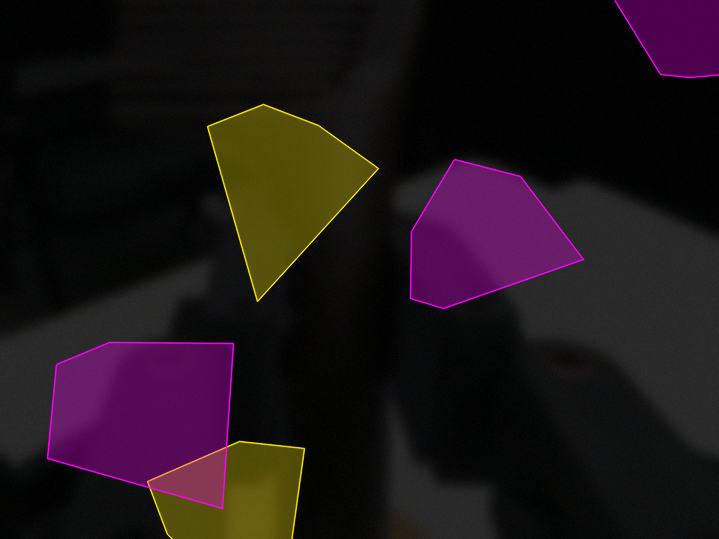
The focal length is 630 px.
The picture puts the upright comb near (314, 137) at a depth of 4 inches.
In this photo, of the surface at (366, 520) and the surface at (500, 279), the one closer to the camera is the surface at (366, 520).
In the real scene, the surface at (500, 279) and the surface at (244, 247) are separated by 13 inches, point to point.
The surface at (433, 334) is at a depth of 3 inches.
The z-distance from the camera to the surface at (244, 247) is 4 inches.
